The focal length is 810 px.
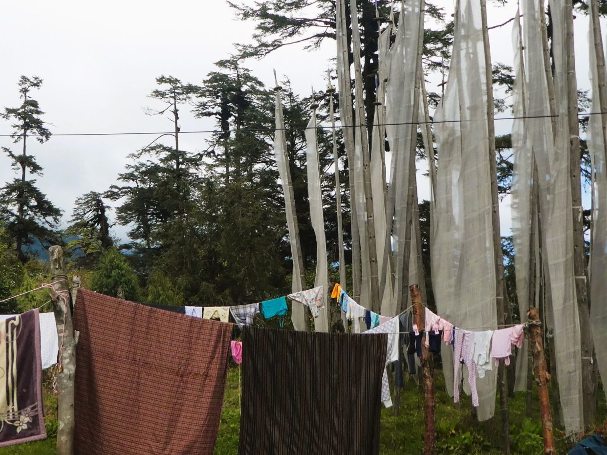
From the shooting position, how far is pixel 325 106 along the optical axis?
18308mm

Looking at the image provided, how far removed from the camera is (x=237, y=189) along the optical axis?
620 inches

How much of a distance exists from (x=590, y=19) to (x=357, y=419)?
4846mm

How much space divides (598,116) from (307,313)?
600cm

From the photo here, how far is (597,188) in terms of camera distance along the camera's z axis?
8106mm

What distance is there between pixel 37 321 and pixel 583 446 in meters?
3.99

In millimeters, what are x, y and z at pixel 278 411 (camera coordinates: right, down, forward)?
(-159, 1186, 5424)

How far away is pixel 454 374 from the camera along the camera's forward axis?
699 cm

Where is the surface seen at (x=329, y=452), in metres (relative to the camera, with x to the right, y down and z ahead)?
(0.18, 1.46, 5.45)

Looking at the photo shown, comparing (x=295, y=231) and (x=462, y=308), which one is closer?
(x=462, y=308)

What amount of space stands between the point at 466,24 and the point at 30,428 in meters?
5.54

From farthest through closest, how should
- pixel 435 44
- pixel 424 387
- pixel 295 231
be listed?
pixel 435 44
pixel 295 231
pixel 424 387

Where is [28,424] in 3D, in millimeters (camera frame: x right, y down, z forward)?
(-1815, 1290, 5565)

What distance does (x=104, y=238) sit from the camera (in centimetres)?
2212

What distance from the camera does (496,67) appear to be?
604 inches

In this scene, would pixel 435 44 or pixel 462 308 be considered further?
pixel 435 44

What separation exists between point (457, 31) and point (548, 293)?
3.00 m

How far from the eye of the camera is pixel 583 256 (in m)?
7.46

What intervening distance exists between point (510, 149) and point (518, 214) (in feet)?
23.2

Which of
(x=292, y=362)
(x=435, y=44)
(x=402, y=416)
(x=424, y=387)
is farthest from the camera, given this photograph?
(x=435, y=44)

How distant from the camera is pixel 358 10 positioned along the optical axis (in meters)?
16.3

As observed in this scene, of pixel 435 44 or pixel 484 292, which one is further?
pixel 435 44

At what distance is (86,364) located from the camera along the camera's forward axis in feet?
17.3
